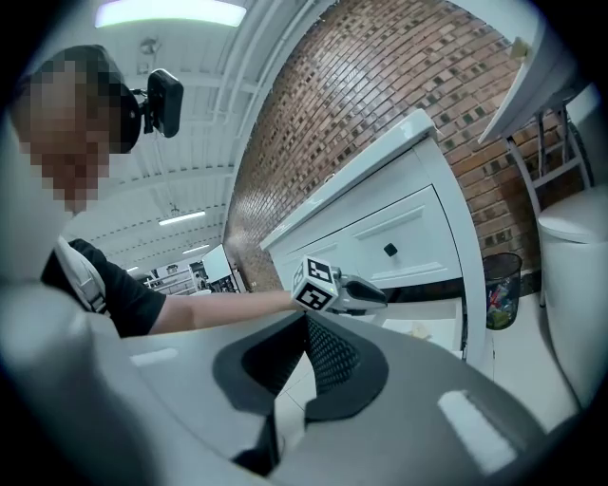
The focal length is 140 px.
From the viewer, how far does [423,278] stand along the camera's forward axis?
29.8cm

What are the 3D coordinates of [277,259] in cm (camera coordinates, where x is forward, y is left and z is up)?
(93.2, 18.3, -11.7)

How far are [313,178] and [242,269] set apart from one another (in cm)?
389.0

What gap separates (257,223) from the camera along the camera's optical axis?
7.628 ft

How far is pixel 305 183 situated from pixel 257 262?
2.10 m

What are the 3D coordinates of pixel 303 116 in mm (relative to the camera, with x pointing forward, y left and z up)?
(1010, 18, 1094)

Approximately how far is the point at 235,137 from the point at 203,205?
228.8cm

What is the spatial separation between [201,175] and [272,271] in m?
2.46

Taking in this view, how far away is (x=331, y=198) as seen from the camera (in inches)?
17.72

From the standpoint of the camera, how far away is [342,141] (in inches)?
32.95

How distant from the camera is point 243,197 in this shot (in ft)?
8.64

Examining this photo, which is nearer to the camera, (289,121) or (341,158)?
(341,158)

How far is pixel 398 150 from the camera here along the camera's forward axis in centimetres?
25.9

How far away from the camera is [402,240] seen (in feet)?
1.08

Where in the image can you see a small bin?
(502, 285)

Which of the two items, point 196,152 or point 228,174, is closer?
point 196,152

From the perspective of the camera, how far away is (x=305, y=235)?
0.64 m

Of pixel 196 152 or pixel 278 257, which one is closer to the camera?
pixel 278 257
